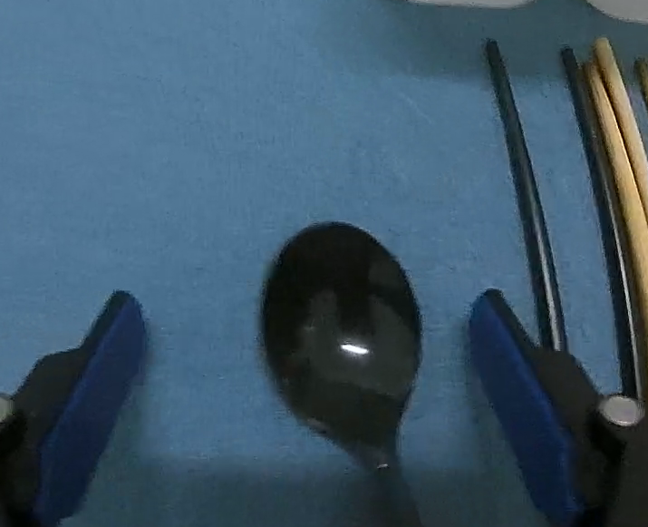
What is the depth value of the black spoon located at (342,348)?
0.109 m
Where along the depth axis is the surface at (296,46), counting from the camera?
0.148 m
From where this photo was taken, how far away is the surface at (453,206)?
0.136 m
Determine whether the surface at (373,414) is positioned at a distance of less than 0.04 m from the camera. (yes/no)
no
